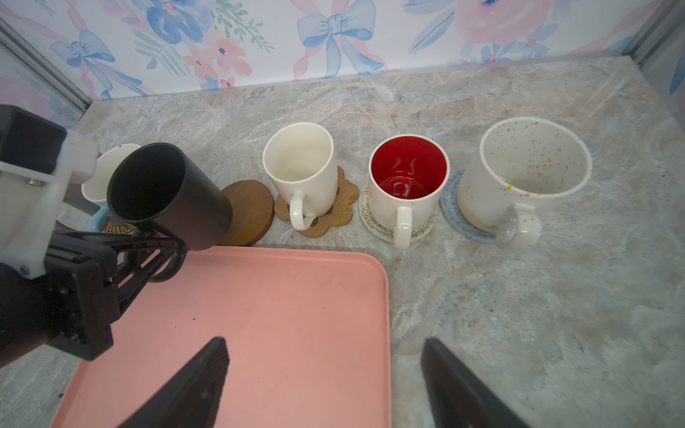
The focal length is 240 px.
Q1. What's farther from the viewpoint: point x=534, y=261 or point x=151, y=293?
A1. Point x=151, y=293

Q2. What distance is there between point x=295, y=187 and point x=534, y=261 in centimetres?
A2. 28.3 centimetres

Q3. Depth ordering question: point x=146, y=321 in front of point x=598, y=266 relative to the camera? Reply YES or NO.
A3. NO

